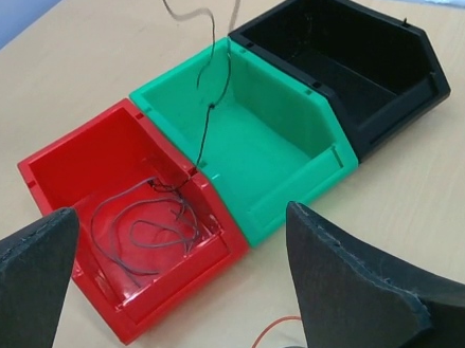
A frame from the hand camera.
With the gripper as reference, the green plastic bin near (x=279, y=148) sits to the right.
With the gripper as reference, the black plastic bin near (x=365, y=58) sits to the right.
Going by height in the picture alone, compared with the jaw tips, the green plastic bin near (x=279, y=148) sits higher.
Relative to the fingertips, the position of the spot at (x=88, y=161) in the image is higher.
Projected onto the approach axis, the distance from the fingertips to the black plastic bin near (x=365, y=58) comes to 28 centimeters.
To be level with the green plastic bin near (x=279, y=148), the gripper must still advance 20 centimeters.
